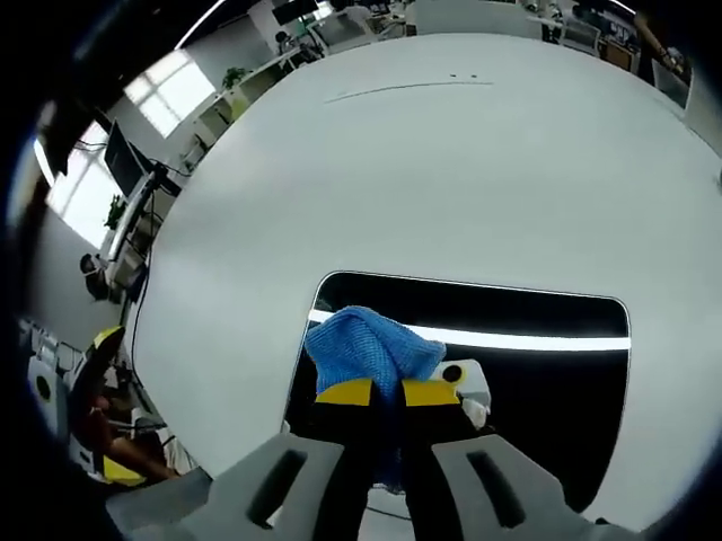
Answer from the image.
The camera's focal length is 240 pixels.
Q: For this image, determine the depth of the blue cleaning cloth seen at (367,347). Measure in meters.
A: 0.105 m
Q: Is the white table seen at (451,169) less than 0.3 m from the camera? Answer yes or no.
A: yes
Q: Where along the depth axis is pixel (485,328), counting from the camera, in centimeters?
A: 12.7 cm
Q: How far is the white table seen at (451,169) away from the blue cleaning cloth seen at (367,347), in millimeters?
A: 168 mm
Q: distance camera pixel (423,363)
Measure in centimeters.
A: 10.3 cm
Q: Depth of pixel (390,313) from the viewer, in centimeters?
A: 15.0 cm
